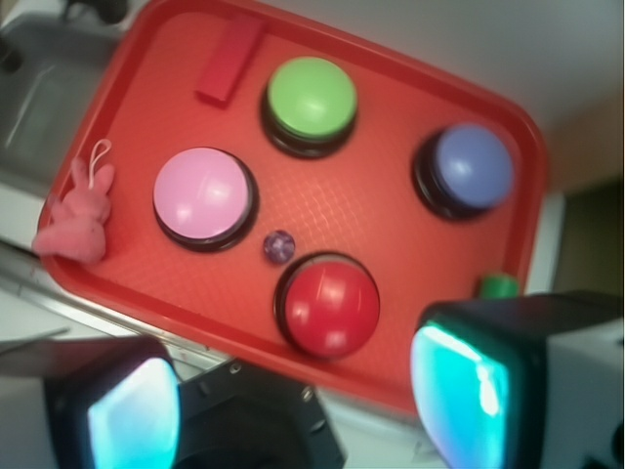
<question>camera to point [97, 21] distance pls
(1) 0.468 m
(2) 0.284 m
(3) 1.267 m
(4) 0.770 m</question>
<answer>(2)</answer>
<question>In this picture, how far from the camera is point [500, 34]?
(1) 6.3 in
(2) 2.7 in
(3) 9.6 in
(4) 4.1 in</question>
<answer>(3)</answer>
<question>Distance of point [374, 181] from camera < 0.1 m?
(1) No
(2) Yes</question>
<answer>(1)</answer>
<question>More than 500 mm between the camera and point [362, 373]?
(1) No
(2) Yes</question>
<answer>(1)</answer>
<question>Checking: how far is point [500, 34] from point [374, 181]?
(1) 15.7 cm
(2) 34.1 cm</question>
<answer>(1)</answer>
